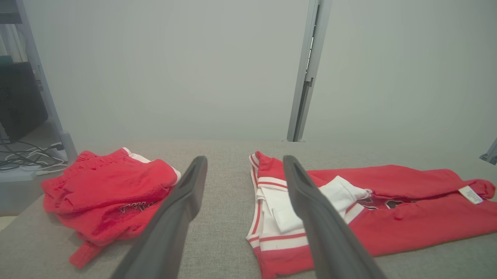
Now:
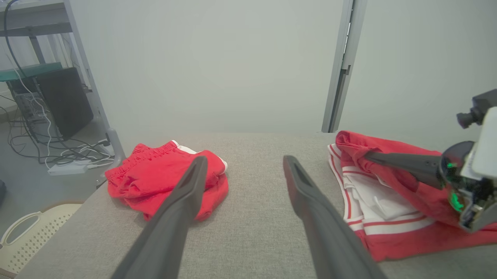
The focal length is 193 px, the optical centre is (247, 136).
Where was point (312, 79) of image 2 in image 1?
[278, 88]
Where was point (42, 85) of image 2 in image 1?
out of view
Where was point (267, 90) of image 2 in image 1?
[234, 97]
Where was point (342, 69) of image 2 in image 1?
[306, 81]
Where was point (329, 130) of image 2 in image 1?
[294, 139]
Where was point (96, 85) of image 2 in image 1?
[48, 83]
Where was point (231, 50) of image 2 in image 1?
[198, 55]
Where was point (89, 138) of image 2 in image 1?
[40, 141]
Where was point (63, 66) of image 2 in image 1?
[15, 60]
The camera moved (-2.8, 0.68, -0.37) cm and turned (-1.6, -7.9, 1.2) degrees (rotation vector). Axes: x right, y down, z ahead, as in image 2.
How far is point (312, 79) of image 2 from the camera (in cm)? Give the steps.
Same point in image 1: (278, 88)
Lens distortion: small
With the camera's turn undone = (278, 88) rotated by (1.6, 7.9, -1.2) degrees = (305, 80)
Parallax in x = 305 - 312 = -7 px, too small to triangulate
Depth by eye: about 73.0 cm
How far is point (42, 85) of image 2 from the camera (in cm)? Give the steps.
Same point in image 1: out of view, so can't triangulate
Depth by eye: about 117.4 cm
